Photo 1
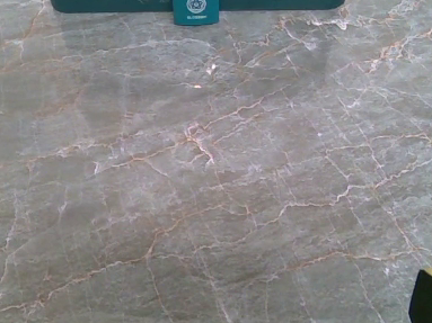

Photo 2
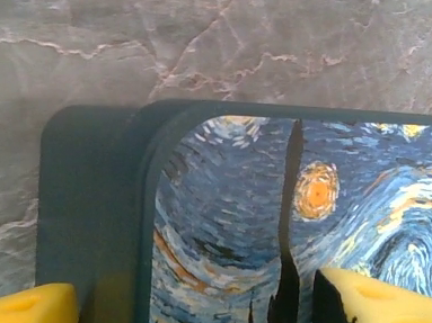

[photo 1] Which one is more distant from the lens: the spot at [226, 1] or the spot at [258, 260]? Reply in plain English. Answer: In terms of distance to the camera, between the spot at [226, 1] and the spot at [258, 260] the larger belongs to the spot at [226, 1].
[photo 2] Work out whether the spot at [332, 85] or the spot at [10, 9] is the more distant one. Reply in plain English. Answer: Out of the spot at [332, 85] and the spot at [10, 9], the one further from the camera is the spot at [332, 85].
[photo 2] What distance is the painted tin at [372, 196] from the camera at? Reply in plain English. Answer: The painted tin at [372, 196] is at a depth of 0.104 m.
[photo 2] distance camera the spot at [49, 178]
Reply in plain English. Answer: The spot at [49, 178] appears at a camera distance of 0.123 m.
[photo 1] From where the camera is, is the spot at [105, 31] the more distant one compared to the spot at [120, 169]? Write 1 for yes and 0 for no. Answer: 1
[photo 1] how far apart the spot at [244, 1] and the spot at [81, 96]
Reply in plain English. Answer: The distance separating the spot at [244, 1] and the spot at [81, 96] is roughly 0.102 m.
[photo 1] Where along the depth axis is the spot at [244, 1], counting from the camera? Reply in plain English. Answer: The distance from the camera to the spot at [244, 1] is 0.239 m.
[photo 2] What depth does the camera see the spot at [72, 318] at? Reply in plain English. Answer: The distance from the camera to the spot at [72, 318] comes out to 0.096 m.
